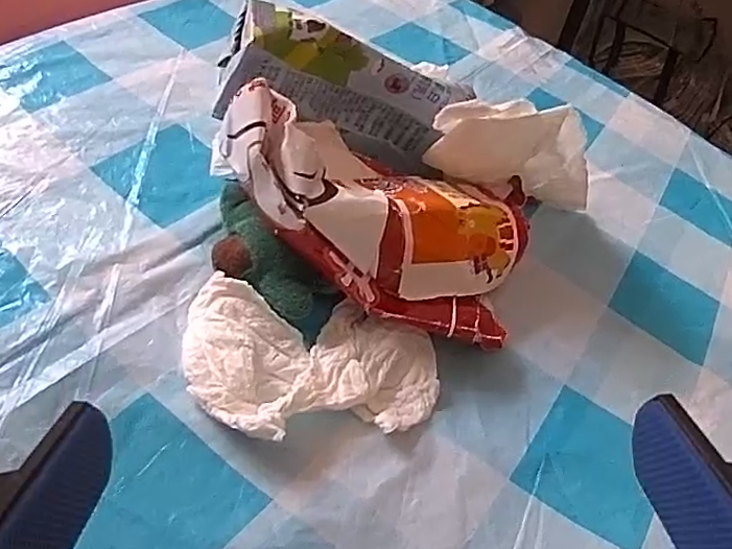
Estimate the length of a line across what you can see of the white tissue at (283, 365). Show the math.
True span ≈ 9.0 cm
Edge pixels: (183, 343), (437, 399)
Span in the image = √((437 − 183)² + (399 − 343)²) = 260 px
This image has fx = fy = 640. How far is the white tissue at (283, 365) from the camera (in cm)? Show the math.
Distance from the camera = focal length × true span / span in the image = 640 × 9.0 / 260 = 22.2 cm
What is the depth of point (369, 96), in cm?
28.1
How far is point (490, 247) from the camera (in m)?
0.258
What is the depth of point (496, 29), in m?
0.488
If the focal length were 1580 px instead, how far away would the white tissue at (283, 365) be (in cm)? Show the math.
Distance from the camera = focal length × true span / span in the image = 1580 × 9.0 / 260 = 54.7 cm
